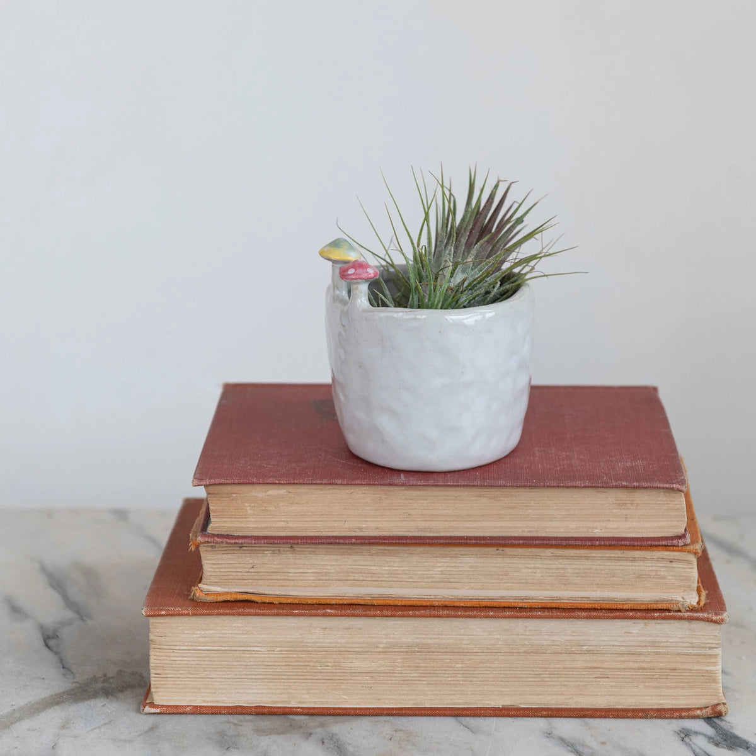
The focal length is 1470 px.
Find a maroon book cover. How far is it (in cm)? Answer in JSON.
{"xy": [537, 458], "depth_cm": 63.3}
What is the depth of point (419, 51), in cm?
83.8
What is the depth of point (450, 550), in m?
0.62
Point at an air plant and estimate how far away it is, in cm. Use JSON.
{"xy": [457, 248], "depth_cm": 62.2}
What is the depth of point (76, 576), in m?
0.77
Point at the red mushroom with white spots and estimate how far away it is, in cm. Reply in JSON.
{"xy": [358, 279], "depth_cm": 59.2}
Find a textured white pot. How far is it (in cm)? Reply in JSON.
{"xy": [430, 380], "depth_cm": 59.8}
